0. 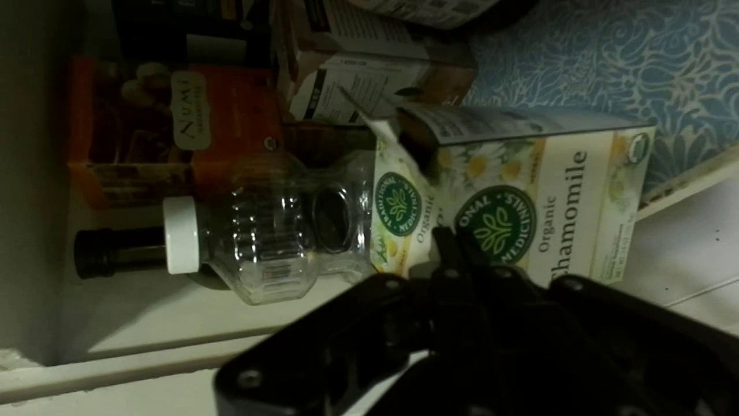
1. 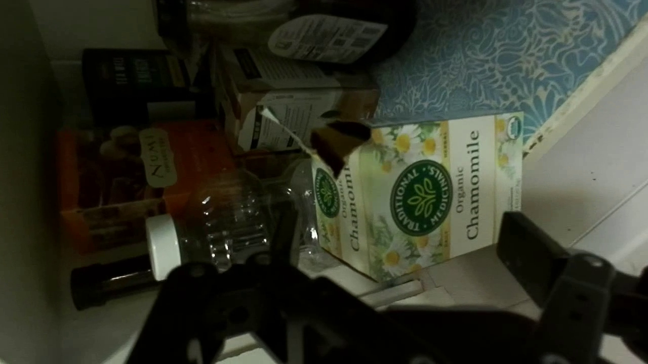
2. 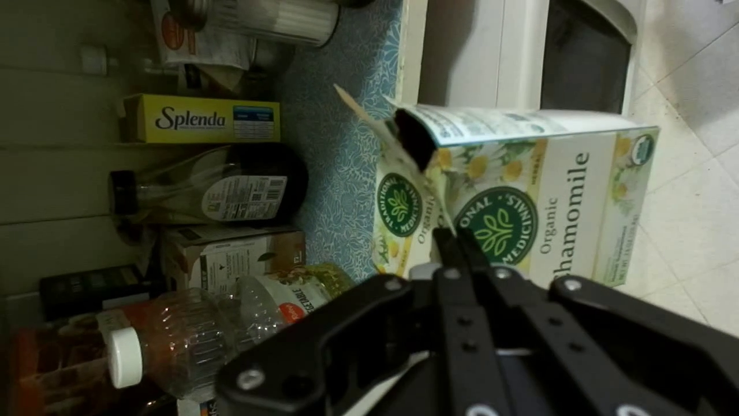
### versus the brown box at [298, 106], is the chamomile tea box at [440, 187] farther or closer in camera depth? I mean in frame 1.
closer

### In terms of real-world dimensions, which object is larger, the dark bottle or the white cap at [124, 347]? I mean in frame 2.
dark bottle

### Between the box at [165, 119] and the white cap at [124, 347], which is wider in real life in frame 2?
box

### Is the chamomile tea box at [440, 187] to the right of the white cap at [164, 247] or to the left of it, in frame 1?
right

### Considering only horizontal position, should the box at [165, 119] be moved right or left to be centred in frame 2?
right

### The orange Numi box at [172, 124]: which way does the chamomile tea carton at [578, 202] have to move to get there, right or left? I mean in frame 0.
left

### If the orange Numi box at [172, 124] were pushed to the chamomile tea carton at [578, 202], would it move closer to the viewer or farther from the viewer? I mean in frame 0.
closer

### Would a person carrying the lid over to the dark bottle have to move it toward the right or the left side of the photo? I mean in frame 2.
right

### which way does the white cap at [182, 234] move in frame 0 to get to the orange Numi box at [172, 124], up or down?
up

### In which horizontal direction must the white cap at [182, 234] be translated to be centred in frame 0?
right

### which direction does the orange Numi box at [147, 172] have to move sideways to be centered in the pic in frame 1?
right

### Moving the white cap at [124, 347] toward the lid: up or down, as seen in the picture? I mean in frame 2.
up

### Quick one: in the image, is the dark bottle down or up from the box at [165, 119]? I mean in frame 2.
down

